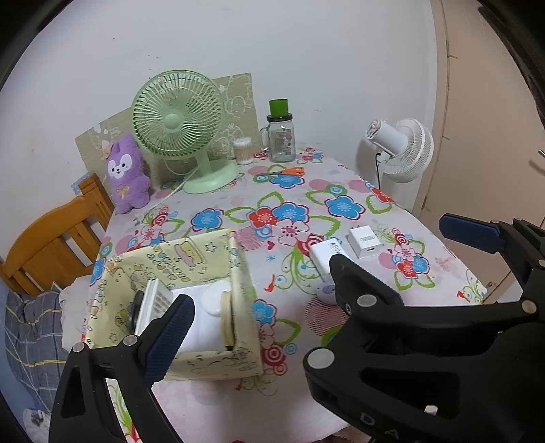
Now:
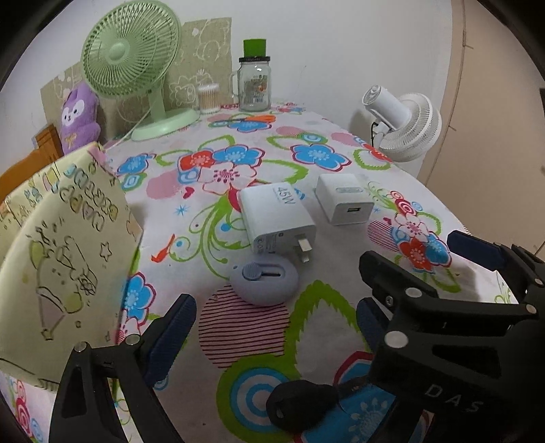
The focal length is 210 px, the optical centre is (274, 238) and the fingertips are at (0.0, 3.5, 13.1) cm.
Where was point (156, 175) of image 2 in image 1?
[236, 231]
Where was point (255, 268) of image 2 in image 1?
[328, 287]
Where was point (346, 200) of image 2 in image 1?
[366, 246]
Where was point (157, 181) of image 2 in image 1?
[240, 236]
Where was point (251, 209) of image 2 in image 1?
[320, 258]
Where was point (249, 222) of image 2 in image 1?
[320, 264]
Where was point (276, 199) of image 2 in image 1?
[331, 251]
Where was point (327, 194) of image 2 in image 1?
[356, 243]
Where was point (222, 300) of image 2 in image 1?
[313, 305]
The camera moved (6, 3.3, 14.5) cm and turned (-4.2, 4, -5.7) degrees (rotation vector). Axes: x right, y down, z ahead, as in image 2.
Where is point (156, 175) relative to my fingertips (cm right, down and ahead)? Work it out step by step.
Same point in image 1: (236, 231)
Lens distortion: too large to triangulate
Estimated depth ≈ 23.6 cm
Right of the camera ≈ -15.6 cm
Down from the camera ≈ -8.3 cm
From the fingertips = (right, down, depth) − fingertips = (-15.6, -8.3, 23.6) − (0.0, 3.5, 13.1) = (-15.6, -11.8, 10.5) cm
Would the fingertips close on that exact spot? no
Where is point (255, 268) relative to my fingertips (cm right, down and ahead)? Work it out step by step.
Same point in image 1: (328, 287)
Lens distortion: too large to triangulate
Estimated depth ≈ 13.3 cm
Right of the camera = (x − centre x) × depth ÷ focal length = (255 − 274) × 13.3 ÷ 210 = -1.2 cm
Down from the camera = (y − centre y) × depth ÷ focal length = (268 − 238) × 13.3 ÷ 210 = 1.9 cm
From the fingertips = (right, down, depth) − fingertips = (-1.2, 1.9, 13.3) − (0.0, 3.5, 13.1) = (-1.2, -1.6, 0.2) cm
Would the fingertips close on that exact spot? maybe
